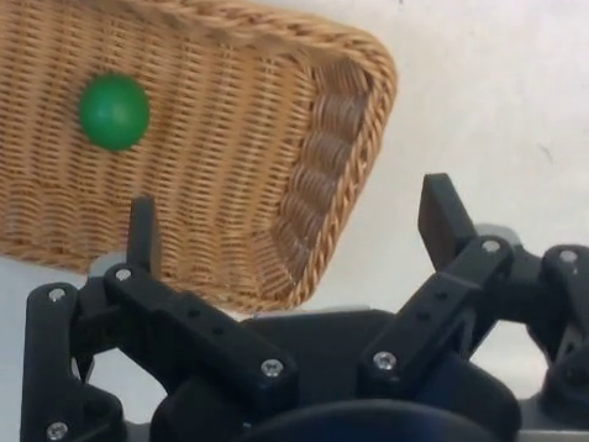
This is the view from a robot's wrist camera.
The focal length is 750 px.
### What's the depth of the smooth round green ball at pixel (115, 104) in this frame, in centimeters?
44.2 centimeters

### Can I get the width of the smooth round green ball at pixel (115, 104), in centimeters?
4.2 centimeters

